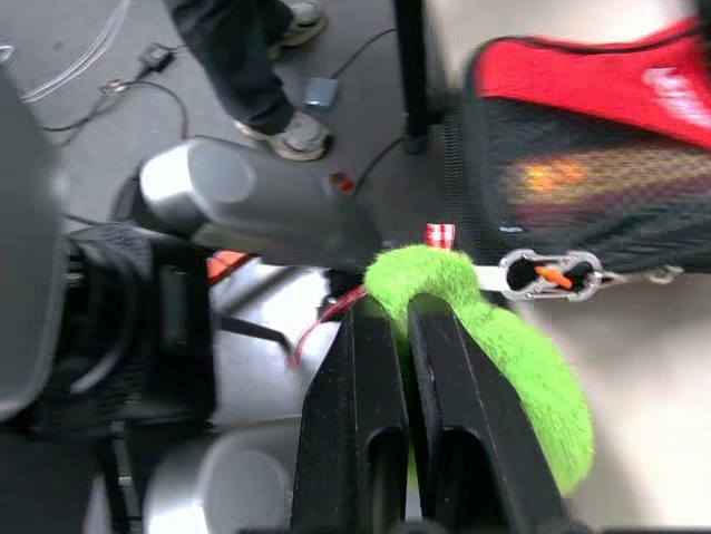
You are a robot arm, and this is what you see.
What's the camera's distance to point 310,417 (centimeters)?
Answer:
Somewhere near 6.7 cm.
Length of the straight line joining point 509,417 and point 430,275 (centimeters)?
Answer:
4.1 cm
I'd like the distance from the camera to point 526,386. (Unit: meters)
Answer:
It's about 0.093 m away.
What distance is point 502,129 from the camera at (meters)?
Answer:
Depth: 0.156 m.
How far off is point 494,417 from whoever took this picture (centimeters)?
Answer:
It's roughly 6.3 cm from the lens.
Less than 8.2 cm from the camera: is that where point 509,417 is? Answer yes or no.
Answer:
Yes.
